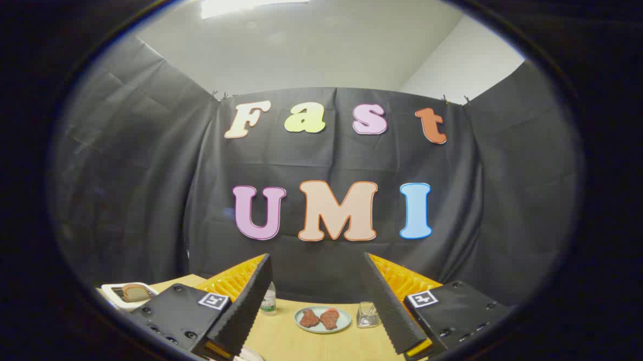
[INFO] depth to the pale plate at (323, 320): 0.435 m
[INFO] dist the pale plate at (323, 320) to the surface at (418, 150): 1.001 m
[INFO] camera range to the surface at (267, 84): 2.167 m
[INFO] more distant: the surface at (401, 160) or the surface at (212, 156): the surface at (212, 156)
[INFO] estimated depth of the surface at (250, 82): 2.088 m
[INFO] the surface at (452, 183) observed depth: 0.763 m
